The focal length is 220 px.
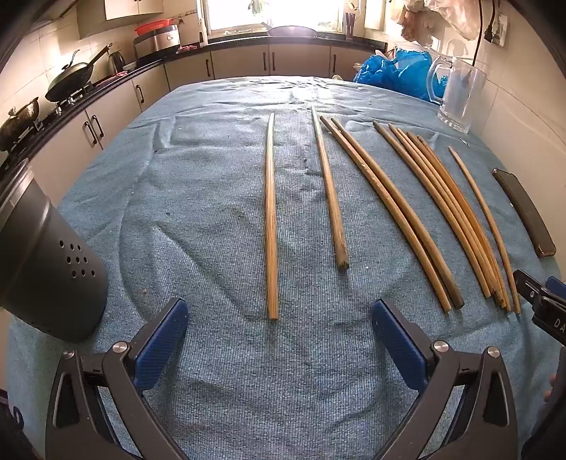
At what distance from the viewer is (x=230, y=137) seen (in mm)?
214

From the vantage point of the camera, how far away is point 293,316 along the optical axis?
0.108 meters

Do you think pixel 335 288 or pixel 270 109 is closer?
pixel 335 288

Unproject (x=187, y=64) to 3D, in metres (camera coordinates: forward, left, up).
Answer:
(0.987, 0.613, 1.121)

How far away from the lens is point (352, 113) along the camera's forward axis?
259 millimetres

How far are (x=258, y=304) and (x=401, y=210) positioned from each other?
12.8cm

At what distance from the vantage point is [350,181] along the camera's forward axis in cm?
17.0

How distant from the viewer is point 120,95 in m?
0.708

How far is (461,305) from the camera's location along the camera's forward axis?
10.2 cm

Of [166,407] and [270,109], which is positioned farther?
[270,109]

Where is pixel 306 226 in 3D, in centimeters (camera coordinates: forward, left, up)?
(14.3, -1.7, 0.6)

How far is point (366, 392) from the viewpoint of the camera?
0.269 ft

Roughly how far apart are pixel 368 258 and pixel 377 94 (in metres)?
0.392

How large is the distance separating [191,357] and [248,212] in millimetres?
100

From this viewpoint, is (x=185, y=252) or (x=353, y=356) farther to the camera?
(x=185, y=252)

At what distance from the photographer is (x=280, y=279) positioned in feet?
0.396

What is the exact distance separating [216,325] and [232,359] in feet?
0.066

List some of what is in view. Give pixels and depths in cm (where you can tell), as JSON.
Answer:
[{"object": "dark perforated utensil holder", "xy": [53, 269]}, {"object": "blue cloth", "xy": [212, 198], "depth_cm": 15.8}]
